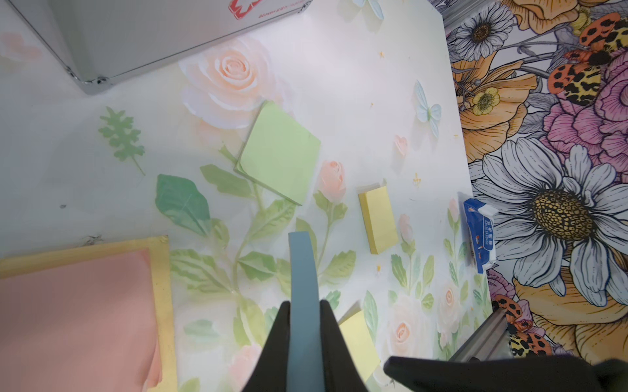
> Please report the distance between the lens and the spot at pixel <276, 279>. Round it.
Approx. 21 cm
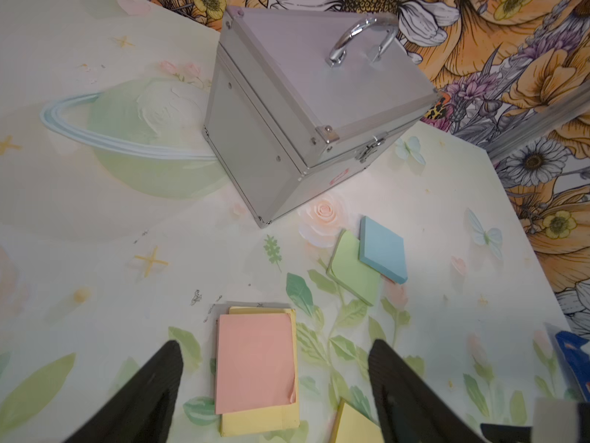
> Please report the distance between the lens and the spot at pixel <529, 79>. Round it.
Approx. 61 cm
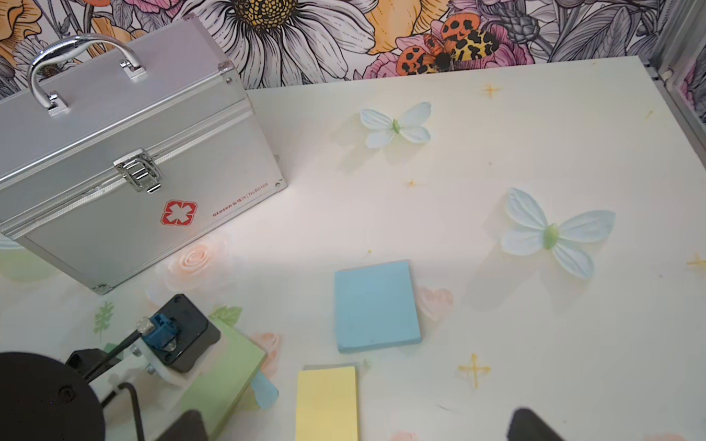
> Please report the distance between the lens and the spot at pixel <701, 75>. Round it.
Approx. 48 cm
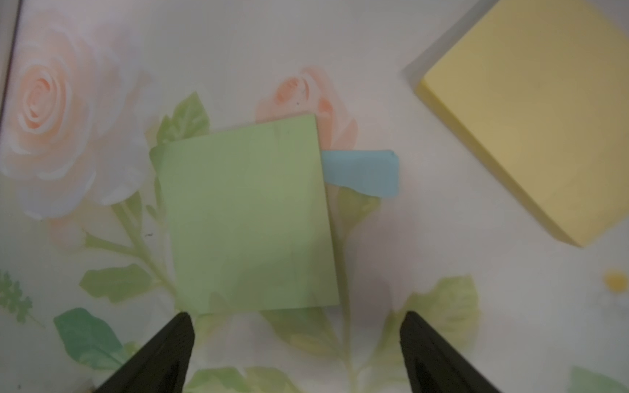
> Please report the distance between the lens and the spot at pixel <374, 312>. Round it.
Approx. 11 cm
